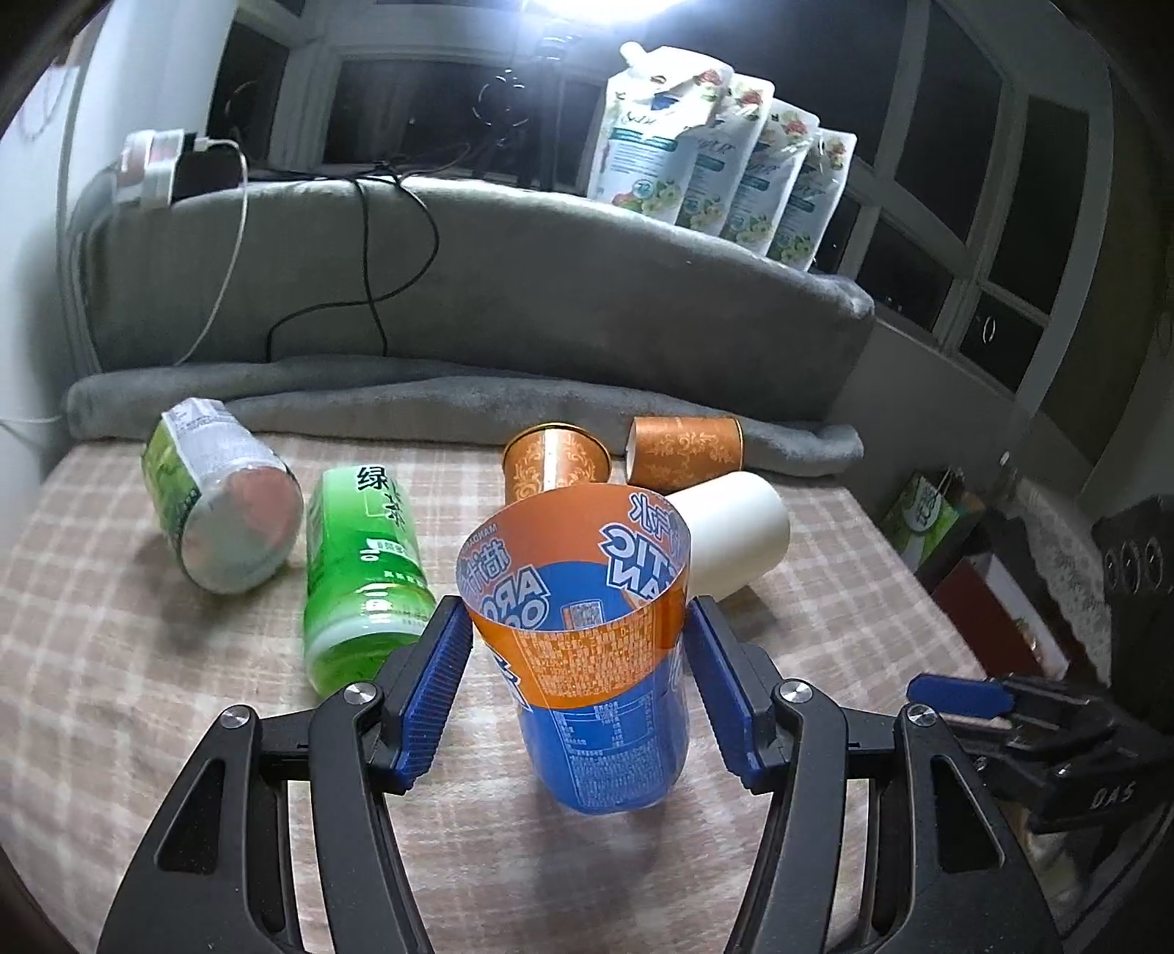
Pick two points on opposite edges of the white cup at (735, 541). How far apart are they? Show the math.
Actual size ≈ 6.8 cm
Endpoints: (721, 476), (745, 584)
Size in the image = √((745 - 721)² + (584 - 476)²) = 111 px
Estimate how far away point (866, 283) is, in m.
1.200
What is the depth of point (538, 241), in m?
0.311
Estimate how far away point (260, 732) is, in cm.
6.1
